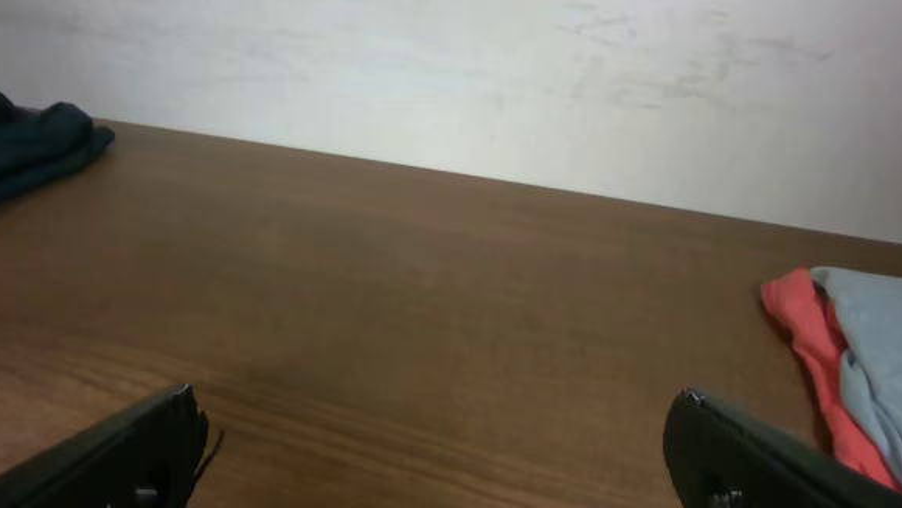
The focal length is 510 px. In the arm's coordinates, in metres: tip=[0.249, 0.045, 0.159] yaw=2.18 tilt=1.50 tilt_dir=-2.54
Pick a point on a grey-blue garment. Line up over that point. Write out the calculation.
Grey-blue garment: at (884, 305)
Spot straight below the gripper: below the image
Offset right in the image ≈ 0.350 m
Offset up in the image ≈ 0.241 m
Image right, in the arm's axes = (cos(yaw), sin(yaw)) = (cos(2.18), sin(2.18)) = (-0.572, 0.820)
Image up, in the arm's axes = (-sin(yaw), cos(yaw)) = (-0.820, -0.572)
Move = offset right × image right + offset up × image up = 0.350 × (-0.572, 0.820) + 0.241 × (-0.820, -0.572) = (-0.398, 0.149) m
New position = tip + move = (0.249, 0.045) + (-0.398, 0.149) = (-0.149, 0.194) m
Distance to move = √((-0.398)² + 0.149²) = 0.425 m
Already lined up (within 0.02 m)? 0.425 ≥ 0.02, so no
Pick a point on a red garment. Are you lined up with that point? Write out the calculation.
Red garment: at (795, 305)
Spot straight below the gripper: below the image
Offset right in the image ≈ 0.292 m
Offset up in the image ≈ 0.251 m
Image right, in the arm's axes = (cos(yaw), sin(yaw)) = (cos(2.18), sin(2.18)) = (-0.572, 0.820)
Image up, in the arm's axes = (-sin(yaw), cos(yaw)) = (-0.820, -0.572)
Move = offset right × image right + offset up × image up = 0.292 × (-0.572, 0.820) + 0.251 × (-0.820, -0.572) = (-0.373, 0.096) m
New position = tip + move = (0.249, 0.045) + (-0.373, 0.096) = (-0.124, 0.141) m
Distance to move = √((-0.373)² + 0.096²) = 0.385 m
Lined up (within 0.02 m)? 0.385 ≥ 0.02, so no
